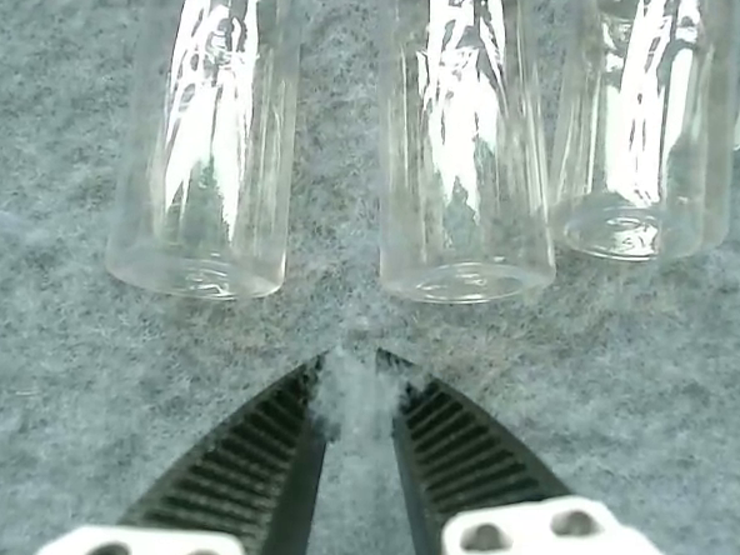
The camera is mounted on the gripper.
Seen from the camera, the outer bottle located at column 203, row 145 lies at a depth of 13.5 cm.
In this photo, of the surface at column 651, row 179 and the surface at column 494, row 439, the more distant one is the surface at column 651, row 179.
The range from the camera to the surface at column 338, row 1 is 18.3 cm.
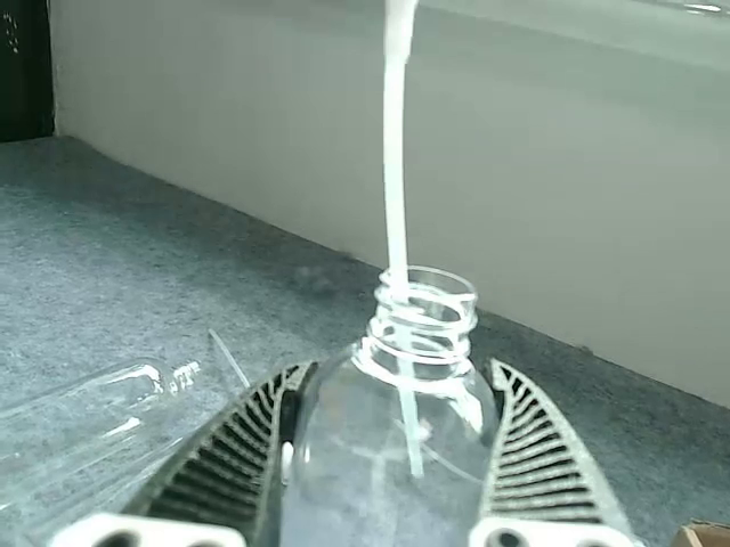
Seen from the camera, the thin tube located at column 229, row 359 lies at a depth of 34.9 cm.
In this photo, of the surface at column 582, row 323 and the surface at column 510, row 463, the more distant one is the surface at column 582, row 323.
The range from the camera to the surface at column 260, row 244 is 52.5 cm.
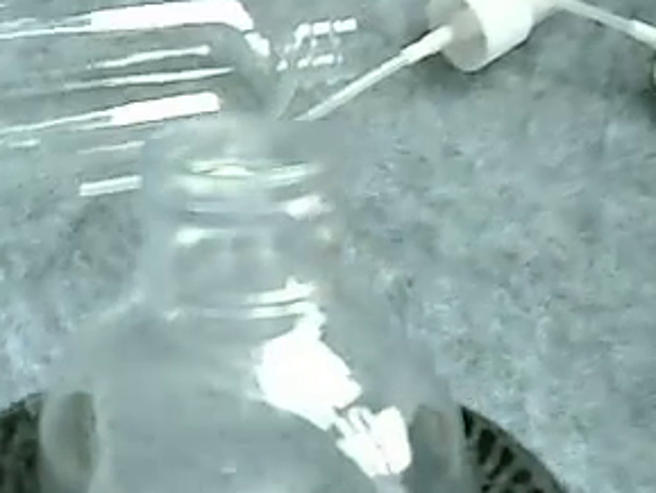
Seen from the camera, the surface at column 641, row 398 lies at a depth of 27.0 cm.
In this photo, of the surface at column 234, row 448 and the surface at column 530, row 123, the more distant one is the surface at column 530, row 123.
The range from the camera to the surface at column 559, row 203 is 27.9 cm.
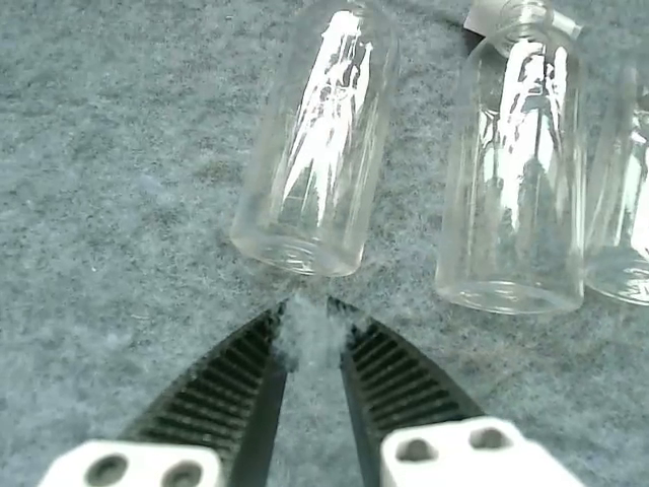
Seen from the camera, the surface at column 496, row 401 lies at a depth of 14.9 cm.
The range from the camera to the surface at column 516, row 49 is 15.4 cm.
